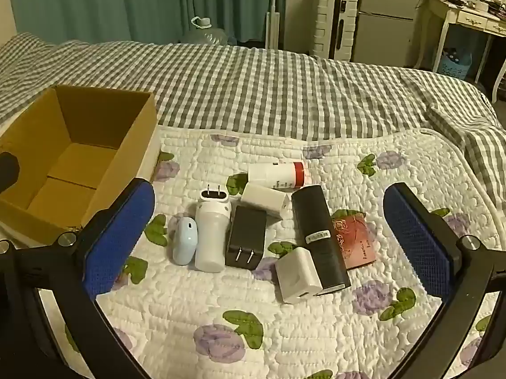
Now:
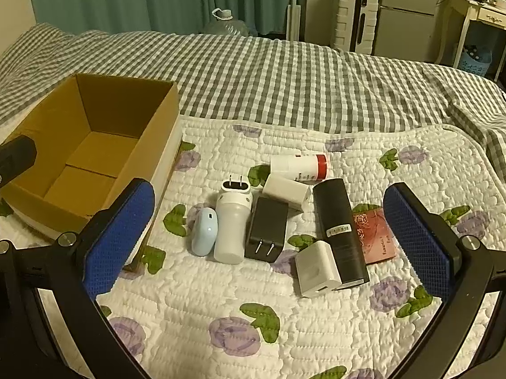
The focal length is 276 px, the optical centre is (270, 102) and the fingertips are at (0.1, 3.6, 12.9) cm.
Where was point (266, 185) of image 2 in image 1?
[244, 193]
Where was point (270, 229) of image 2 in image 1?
[249, 237]
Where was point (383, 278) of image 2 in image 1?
[365, 282]
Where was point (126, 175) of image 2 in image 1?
[106, 185]
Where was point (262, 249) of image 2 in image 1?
[242, 257]
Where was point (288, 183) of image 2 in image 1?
[266, 191]
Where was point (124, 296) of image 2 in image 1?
[108, 306]
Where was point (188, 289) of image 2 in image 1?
[171, 298]
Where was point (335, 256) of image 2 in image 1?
[315, 262]
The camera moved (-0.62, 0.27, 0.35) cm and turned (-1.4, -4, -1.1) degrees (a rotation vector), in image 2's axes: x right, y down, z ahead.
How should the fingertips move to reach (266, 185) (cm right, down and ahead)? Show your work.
Match in image 1: (244, 193)
Lens distortion: small
Corrected for the turn = (244, 193) rotated by (1.4, 4, 1.1) degrees = (262, 185)
Shift in x = 262 - 266 = -4 px, too small to triangulate
Estimated depth: about 31.4 cm
Right of the camera: about -0.5 cm
Down from the camera: about 9.8 cm
From the fingertips = (right, down, depth) - fingertips = (-0.5, 9.8, 31.4) - (0.1, 3.6, 12.9) = (-0.6, 6.2, 18.5) cm
Between the fingers? no
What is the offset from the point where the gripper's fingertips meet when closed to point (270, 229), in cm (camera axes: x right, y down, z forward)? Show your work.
Match in image 1: (249, 237)
Lens distortion: too large to triangulate
Estimated depth: about 26.9 cm
Right of the camera: about 0.0 cm
Down from the camera: about 13.4 cm
From the fingertips = (right, down, depth) - fingertips = (0.0, 13.4, 26.9) - (0.1, 3.6, 12.9) = (-0.1, 9.8, 14.0) cm
Between the fingers? no
